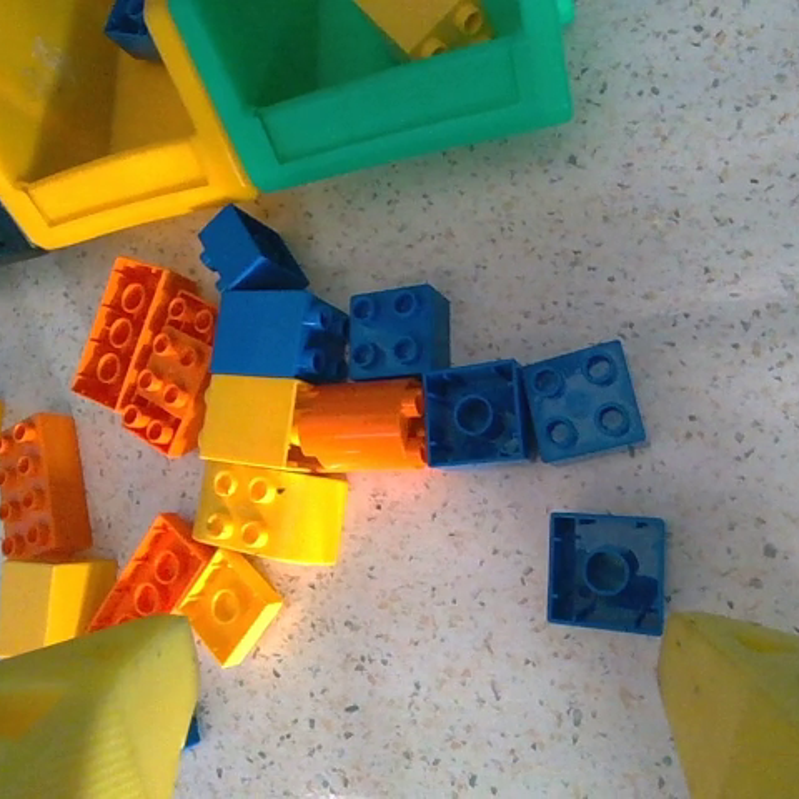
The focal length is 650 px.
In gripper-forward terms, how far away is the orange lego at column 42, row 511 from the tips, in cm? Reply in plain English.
The orange lego at column 42, row 511: 16.5 cm.
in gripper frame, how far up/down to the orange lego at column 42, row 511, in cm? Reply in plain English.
You'd move 9.5 cm down.
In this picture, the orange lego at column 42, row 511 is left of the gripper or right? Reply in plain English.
Left, no doubt.
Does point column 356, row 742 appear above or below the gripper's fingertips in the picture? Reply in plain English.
Point column 356, row 742 appears below the gripper's fingertips in the picture.
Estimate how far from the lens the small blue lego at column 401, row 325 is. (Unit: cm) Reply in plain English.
It's roughly 22.6 cm from the lens.
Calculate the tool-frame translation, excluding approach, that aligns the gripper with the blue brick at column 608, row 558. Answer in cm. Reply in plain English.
Move 5.4 cm to the right and 5.1 cm down.
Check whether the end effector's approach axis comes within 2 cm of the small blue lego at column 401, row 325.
Yes
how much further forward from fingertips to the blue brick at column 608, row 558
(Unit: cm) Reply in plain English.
Estimated 8.2 cm.
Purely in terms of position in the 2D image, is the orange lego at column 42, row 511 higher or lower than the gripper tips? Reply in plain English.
The orange lego at column 42, row 511 is higher in the 2D image.
